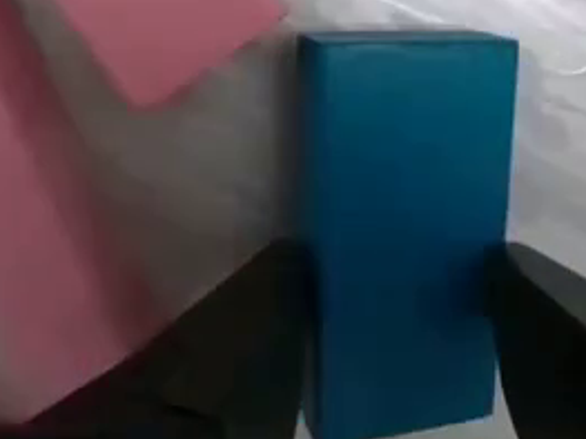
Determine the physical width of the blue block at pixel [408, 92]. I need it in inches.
Approx. 1.1 inches.
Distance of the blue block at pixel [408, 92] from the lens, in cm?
Approx. 9.7 centimeters.
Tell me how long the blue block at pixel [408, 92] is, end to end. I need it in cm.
Approx. 5.7 centimeters.
